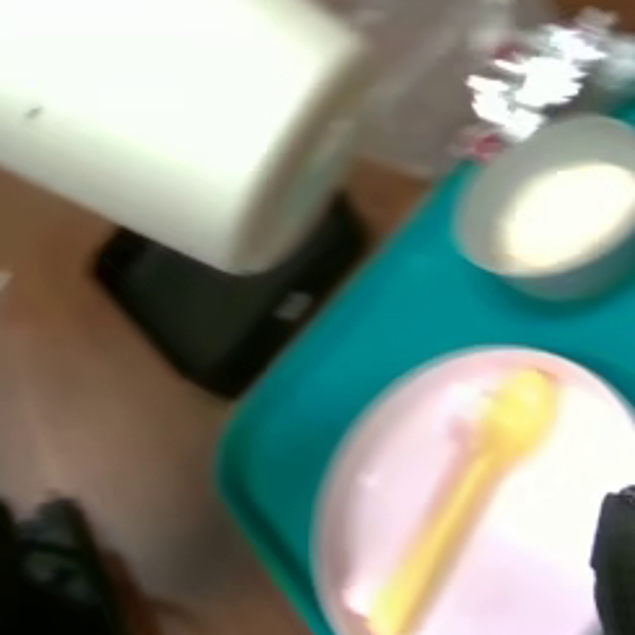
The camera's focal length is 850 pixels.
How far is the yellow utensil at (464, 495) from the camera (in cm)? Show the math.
Real size ≈ 16.1 cm
Edges: (374, 630), (546, 374)
Size in pixels = √((546 − 374)² + (630 − 374)²) = 308 px
Depth = focal length × real size ÷ size in pixels = 850 × 16.1 ÷ 308 = 44.4 cm
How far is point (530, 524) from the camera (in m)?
0.415
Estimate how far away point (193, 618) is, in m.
0.512
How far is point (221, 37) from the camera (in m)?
0.159
